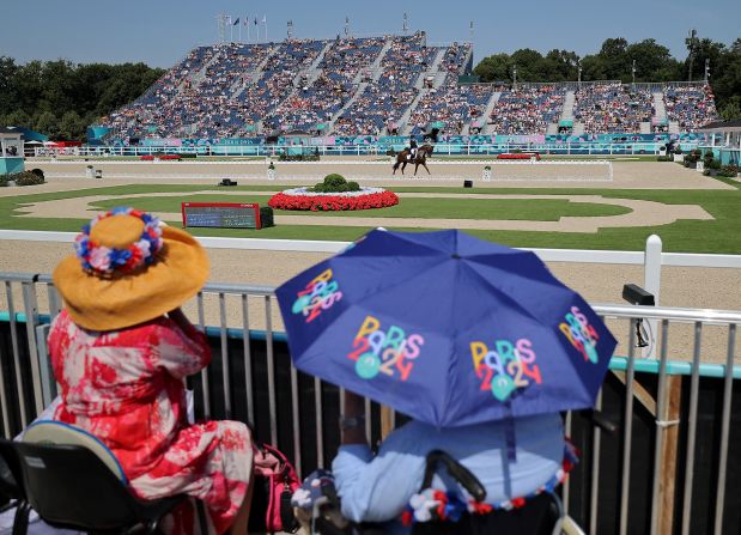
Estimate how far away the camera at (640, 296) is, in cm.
525.4
